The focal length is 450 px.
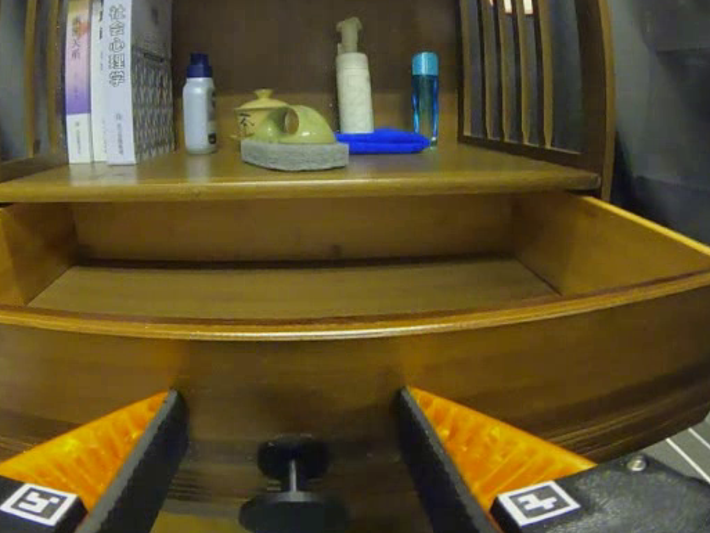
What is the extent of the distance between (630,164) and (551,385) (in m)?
1.049

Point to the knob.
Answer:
(292,489)

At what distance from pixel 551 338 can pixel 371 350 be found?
6.8 cm

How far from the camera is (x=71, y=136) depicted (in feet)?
1.388

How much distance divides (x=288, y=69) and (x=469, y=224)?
14.16 inches

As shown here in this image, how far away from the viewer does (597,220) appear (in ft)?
1.077

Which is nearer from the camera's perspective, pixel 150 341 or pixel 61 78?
pixel 150 341

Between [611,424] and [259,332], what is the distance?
17.7 cm

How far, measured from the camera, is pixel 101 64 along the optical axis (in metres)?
0.363

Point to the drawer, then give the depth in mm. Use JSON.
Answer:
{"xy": [292, 339], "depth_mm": 141}

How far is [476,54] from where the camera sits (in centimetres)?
57.8

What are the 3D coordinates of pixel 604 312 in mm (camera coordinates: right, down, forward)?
(96, 23, 156)

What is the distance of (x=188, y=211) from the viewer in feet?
1.469

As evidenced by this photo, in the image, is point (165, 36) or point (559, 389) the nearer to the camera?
point (559, 389)

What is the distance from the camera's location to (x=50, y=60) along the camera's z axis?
357 mm

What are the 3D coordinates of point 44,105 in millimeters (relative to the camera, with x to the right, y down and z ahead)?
(-328, -188, 371)

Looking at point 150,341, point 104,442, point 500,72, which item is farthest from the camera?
point 500,72

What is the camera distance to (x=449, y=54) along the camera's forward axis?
61.2cm

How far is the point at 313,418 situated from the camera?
15.4cm
